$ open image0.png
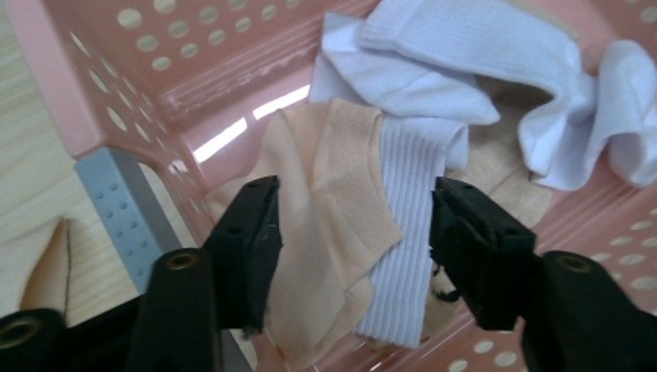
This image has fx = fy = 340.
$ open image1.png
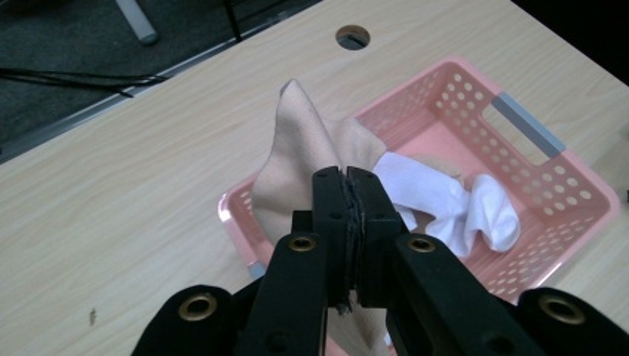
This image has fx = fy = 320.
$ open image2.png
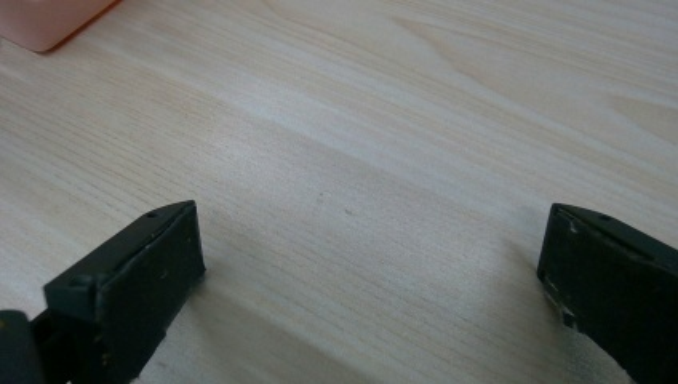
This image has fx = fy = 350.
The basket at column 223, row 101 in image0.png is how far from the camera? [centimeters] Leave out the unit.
18

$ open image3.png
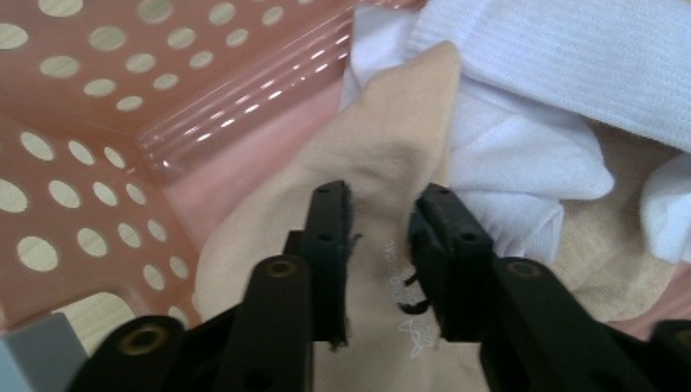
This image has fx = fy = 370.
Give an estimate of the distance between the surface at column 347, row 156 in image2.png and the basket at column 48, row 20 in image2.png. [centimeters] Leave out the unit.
16

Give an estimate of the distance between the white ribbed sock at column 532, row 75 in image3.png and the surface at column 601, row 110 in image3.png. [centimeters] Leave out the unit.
2

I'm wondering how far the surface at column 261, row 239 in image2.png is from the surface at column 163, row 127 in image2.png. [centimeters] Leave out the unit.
7

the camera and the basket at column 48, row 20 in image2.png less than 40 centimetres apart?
yes

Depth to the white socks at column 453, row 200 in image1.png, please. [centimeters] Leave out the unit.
33

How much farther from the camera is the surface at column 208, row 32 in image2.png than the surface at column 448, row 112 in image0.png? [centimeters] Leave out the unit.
3

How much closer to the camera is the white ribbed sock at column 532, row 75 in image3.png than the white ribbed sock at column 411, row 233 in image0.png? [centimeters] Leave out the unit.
4

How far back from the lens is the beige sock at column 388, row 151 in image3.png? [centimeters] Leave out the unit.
10

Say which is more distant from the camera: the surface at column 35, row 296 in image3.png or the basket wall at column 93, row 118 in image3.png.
basket wall at column 93, row 118 in image3.png

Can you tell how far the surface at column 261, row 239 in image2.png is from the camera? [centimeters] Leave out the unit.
13

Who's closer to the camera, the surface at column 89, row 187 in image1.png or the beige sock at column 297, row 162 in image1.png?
beige sock at column 297, row 162 in image1.png

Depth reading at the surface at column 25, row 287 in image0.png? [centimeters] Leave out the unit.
14

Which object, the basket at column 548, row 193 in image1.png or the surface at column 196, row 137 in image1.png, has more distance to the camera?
surface at column 196, row 137 in image1.png

